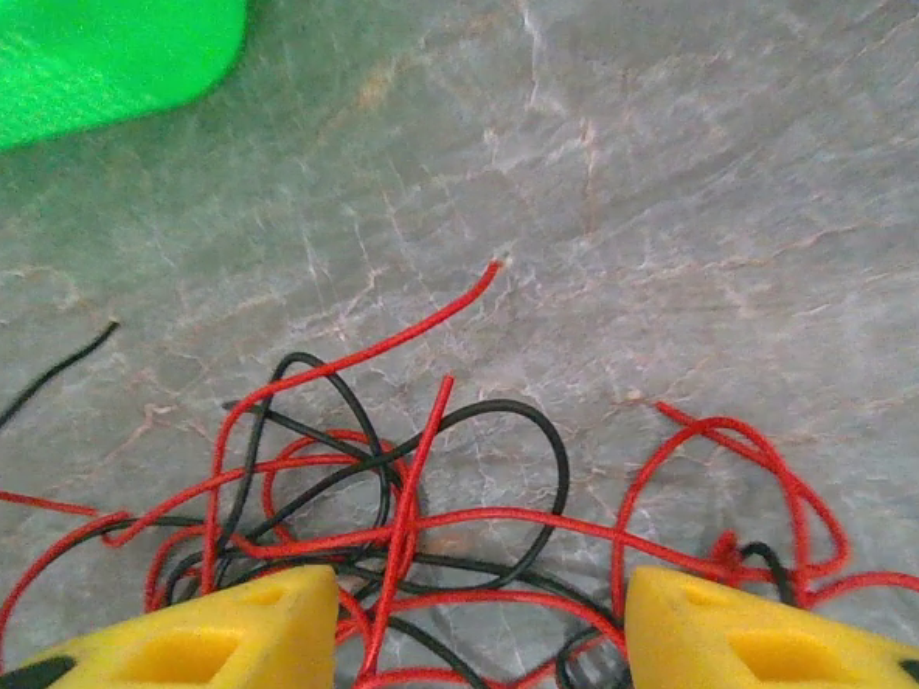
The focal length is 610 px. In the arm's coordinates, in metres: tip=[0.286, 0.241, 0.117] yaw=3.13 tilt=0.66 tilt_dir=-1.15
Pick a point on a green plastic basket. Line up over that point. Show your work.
Green plastic basket: pixel (65, 65)
Where the gripper would land: (571, 532)
Offset right in the image: about -0.155 m
Offset up in the image: about 0.146 m
Image right, in the arm's axes = (cos(yaw), sin(yaw)) = (cos(3.13), sin(3.13)) = (-1.000, 0.012)
Image up, in the arm's axes = (-sin(yaw), cos(yaw)) = (-0.012, -1.000)
Move = offset right * image right + offset up * image up = -0.155 * (-1.000, 0.012) + 0.146 * (-0.012, -1.000) = (0.153, -0.148) m
New position = tip + move = (0.286, 0.241) + (0.153, -0.148) = (0.439, 0.093) m
Distance to move = sqrt(0.153^2 + (-0.148)^2) = 0.213 m
Lined up already (within 0.02 m)? 0.213 >= 0.02, so no
